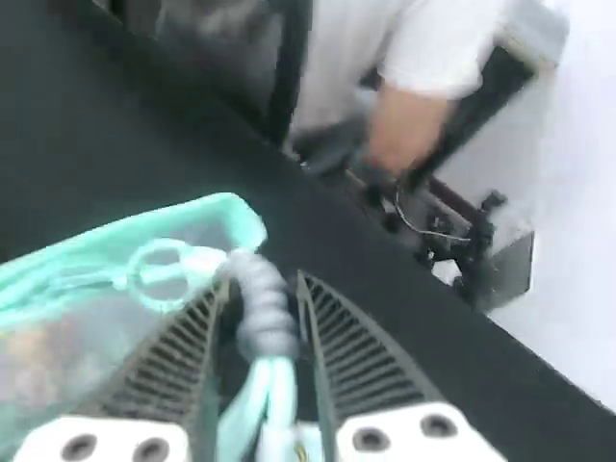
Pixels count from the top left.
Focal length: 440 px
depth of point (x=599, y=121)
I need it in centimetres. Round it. Maybe 101 cm.
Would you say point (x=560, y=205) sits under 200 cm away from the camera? Yes.
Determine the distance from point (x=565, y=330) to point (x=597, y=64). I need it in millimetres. 687 mm
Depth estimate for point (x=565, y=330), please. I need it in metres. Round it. 0.77 m or so.
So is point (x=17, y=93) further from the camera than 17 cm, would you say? Yes.
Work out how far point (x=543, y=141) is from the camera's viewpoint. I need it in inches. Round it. Roughly 46 in.
